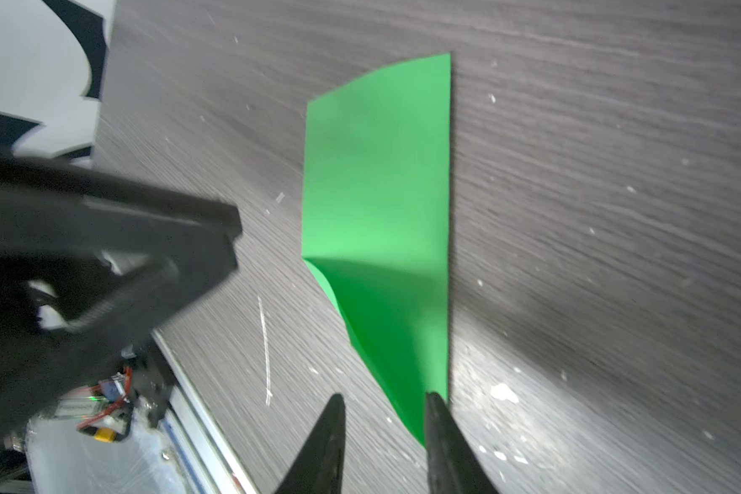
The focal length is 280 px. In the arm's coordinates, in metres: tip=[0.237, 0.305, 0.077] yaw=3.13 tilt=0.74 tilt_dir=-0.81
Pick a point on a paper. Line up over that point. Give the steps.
Paper: pixel (380, 186)
Where the gripper would land: (446, 352)
Gap right in the image ~ -0.039 m
Gap up in the image ~ 0.085 m
Image right, in the arm's axes = (cos(yaw), sin(yaw)) = (cos(3.13), sin(3.13)) = (-1.000, 0.012)
Image up, in the arm's axes = (-sin(yaw), cos(yaw)) = (-0.012, -1.000)
Move = gap right * image right + gap up * image up = -0.039 * (-1.000, 0.012) + 0.085 * (-0.012, -1.000) = (0.038, -0.085) m
New position = tip + move = (0.237, 0.305) + (0.038, -0.085) = (0.275, 0.220) m
Length of the move = sqrt(0.038**2 + (-0.085)**2) = 0.093 m
Lined up before the move (within 0.02 m)? 0.093 >= 0.02, so no
